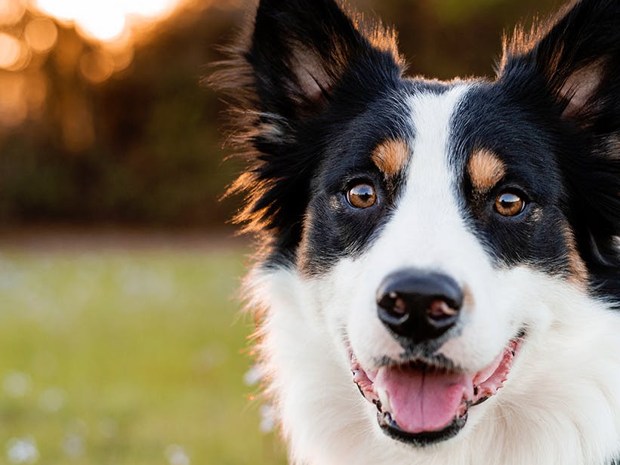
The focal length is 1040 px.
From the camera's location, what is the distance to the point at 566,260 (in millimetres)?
3183

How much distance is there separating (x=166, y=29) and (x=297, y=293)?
62.2 feet

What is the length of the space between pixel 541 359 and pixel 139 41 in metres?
19.6

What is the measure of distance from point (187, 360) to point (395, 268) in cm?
614

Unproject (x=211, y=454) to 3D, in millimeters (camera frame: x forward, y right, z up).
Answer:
(6061, -553, -1267)

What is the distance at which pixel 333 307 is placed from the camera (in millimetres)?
3113

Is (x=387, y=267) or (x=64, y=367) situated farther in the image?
(x=64, y=367)

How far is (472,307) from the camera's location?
269 centimetres

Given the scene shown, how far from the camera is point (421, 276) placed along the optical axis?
2.65 meters

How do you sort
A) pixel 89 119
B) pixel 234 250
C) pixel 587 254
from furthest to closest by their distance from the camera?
pixel 89 119 > pixel 234 250 > pixel 587 254

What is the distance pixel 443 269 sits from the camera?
2684 mm

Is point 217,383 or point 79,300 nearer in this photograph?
point 217,383

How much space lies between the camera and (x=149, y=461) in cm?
605

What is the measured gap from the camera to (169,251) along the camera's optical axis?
734 inches

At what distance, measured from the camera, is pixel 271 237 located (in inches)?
146

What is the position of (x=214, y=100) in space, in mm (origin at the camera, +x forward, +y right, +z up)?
(21134, -1864, 2627)

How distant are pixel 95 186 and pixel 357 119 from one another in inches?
783

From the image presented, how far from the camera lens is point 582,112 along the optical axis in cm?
346

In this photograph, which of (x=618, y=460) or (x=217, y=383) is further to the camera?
(x=217, y=383)

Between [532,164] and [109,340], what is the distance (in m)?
6.96

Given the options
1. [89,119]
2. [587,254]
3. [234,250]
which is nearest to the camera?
[587,254]

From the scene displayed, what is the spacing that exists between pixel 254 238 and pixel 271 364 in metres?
0.60

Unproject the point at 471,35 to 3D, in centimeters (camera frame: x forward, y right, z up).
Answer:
(2034, 319, 391)
